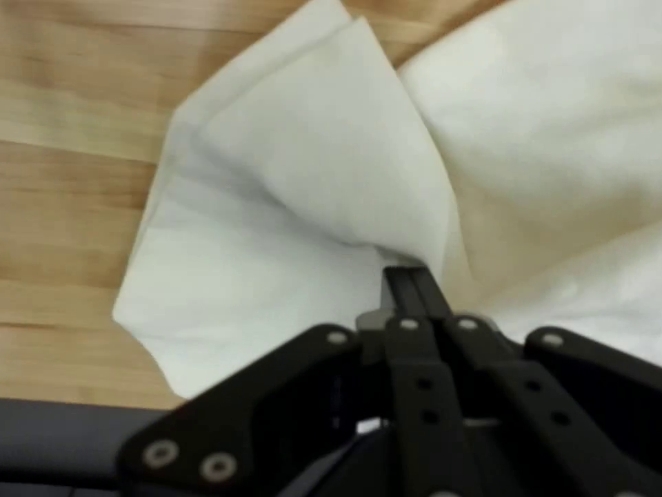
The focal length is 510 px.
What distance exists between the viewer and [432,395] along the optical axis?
0.09 metres

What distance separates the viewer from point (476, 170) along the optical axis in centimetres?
21.2

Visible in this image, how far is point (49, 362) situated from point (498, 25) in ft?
0.96

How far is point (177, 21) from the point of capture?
19.7cm

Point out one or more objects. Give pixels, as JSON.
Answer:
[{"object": "cream cloth", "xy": [305, 194]}]

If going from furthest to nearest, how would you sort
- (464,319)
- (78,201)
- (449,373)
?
(78,201)
(464,319)
(449,373)

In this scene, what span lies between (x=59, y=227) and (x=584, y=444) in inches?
9.46

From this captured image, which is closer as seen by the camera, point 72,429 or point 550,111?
point 550,111

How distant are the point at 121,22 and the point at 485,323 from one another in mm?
174

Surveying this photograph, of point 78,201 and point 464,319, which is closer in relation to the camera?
point 464,319

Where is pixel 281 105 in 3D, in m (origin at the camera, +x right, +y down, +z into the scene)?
(-0.018, -0.052, 0.184)

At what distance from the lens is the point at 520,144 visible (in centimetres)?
20.8

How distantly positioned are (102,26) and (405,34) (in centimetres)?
12.0

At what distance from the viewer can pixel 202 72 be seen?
8.19 inches

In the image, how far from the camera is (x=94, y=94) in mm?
209

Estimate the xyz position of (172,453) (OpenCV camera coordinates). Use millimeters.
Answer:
(-26, 34, 83)

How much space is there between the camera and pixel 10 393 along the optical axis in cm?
30.4

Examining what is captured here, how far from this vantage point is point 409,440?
0.260ft
